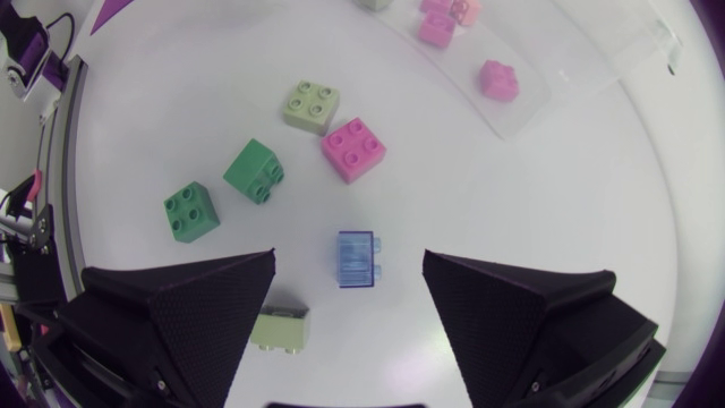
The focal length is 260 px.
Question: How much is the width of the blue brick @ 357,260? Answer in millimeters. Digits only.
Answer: 21

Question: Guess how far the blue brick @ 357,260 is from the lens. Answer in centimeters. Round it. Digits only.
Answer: 14

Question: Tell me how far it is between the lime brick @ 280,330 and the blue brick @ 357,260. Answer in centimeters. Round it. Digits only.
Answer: 6

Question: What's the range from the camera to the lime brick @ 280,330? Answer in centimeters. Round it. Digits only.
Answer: 12

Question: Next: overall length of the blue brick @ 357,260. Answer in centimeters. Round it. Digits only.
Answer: 3

